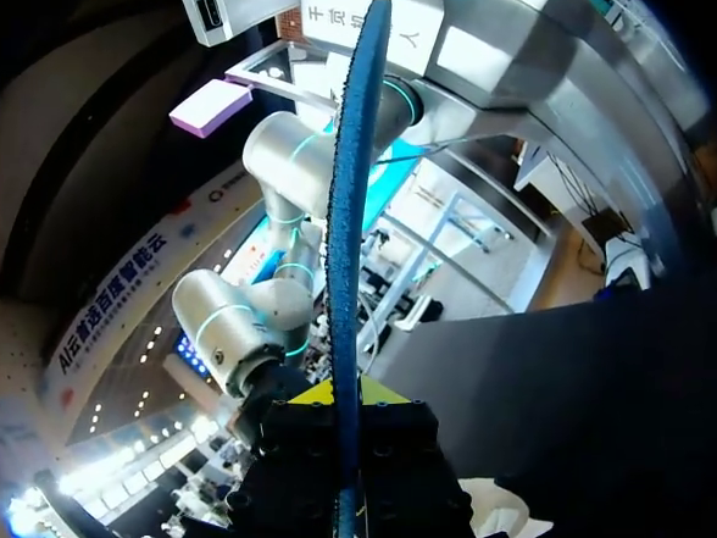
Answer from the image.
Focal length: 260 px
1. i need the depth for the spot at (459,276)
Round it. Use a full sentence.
The camera sees the spot at (459,276) at a depth of 313 cm.
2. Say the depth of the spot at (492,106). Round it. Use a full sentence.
From the viewpoint of this photo, the spot at (492,106) is 34 cm away.
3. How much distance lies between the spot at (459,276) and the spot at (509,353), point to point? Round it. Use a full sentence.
distance from the spot at (459,276) to the spot at (509,353) is roughly 294 cm
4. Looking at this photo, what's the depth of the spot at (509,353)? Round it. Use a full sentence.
From where the picture was taken, the spot at (509,353) is about 38 cm away.
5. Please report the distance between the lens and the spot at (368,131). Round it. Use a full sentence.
Seen from the camera, the spot at (368,131) lies at a depth of 6 cm.
